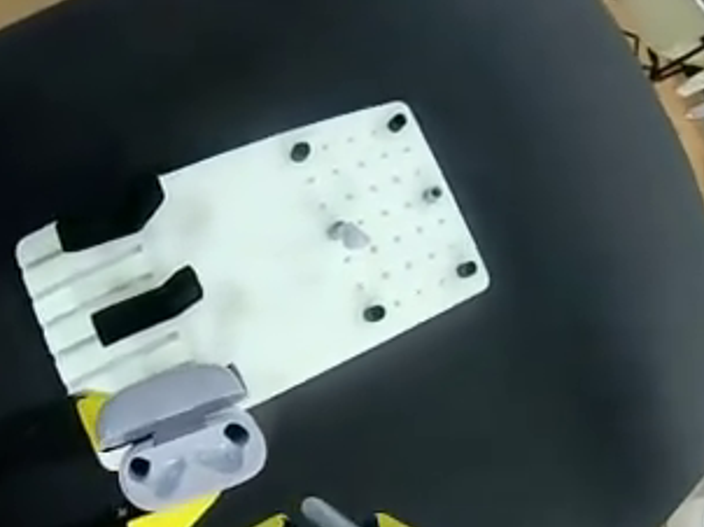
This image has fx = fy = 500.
the spot at pixel (567, 525) camera range: 0.351 m
deeper of the spot at pixel (514, 248) and the spot at pixel (157, 285): The spot at pixel (514, 248)
viewer distance to the spot at pixel (392, 106): 0.365 m
the spot at pixel (245, 441) distance to camera: 0.145 m
depth at the spot at pixel (315, 131): 0.340 m
measured depth of the spot at pixel (75, 50): 0.303 m
